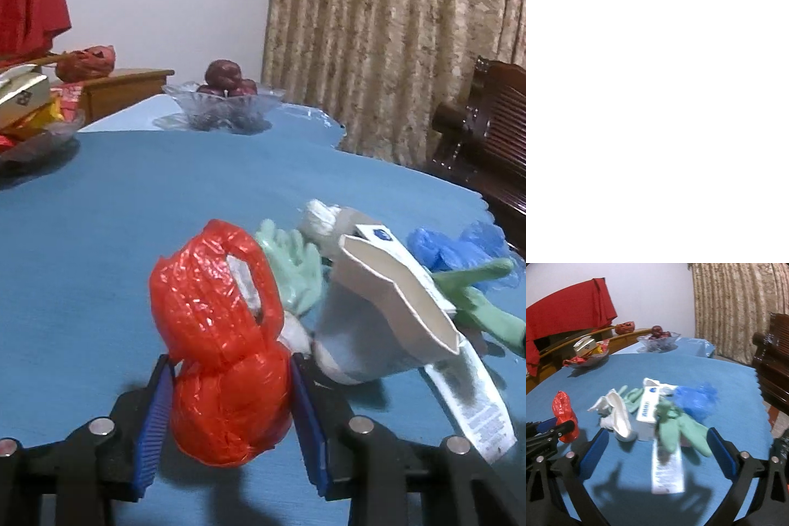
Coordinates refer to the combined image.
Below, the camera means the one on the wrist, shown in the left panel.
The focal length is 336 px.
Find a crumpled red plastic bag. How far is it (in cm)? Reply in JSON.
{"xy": [214, 298], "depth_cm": 10.7}
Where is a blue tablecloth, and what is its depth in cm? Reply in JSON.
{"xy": [11, 287], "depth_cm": 26.0}
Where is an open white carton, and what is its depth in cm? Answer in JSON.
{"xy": [389, 308], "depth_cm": 16.0}
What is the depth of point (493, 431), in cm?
16.1
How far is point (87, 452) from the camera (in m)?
0.064
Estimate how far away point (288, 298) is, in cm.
22.4
